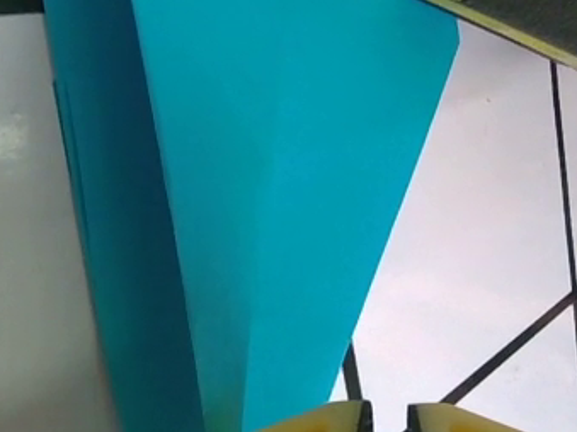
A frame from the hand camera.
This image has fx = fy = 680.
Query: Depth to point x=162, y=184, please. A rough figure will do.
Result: 11 cm
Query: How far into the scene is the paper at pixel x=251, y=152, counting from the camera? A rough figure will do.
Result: 12 cm
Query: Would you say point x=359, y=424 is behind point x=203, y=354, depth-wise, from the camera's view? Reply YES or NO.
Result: NO
